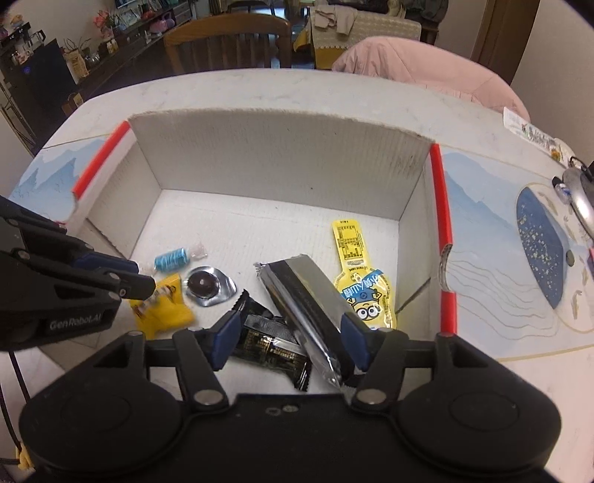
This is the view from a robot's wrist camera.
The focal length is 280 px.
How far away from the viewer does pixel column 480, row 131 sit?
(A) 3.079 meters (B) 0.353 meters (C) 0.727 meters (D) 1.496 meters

B

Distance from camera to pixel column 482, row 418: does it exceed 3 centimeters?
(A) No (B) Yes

B

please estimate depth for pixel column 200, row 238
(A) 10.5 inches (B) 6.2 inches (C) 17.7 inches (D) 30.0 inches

A

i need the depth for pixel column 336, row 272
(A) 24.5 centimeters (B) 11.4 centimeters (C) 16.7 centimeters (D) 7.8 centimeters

A

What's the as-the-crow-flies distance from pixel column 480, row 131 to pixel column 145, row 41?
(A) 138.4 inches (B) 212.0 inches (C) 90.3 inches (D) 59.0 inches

A

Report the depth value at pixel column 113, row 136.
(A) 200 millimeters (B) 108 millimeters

A

